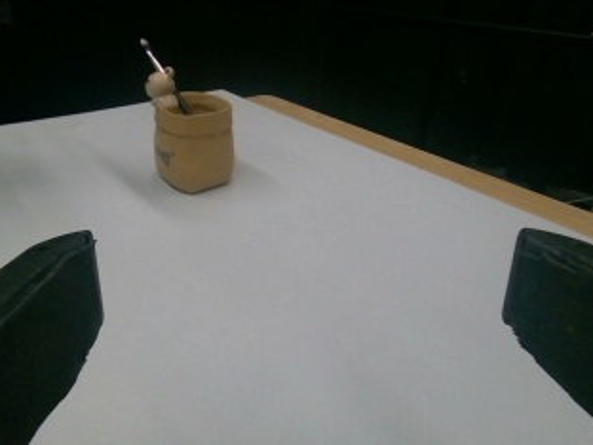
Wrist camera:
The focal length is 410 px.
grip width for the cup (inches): 3
